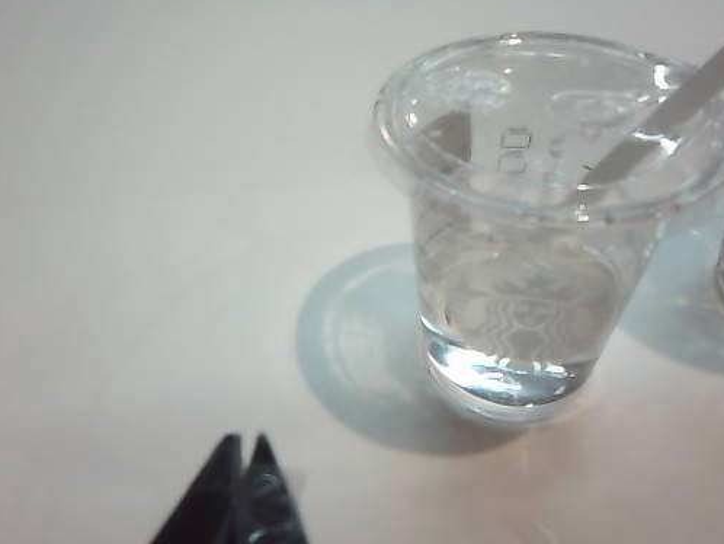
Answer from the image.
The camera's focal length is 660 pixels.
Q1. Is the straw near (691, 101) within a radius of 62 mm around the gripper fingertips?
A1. No

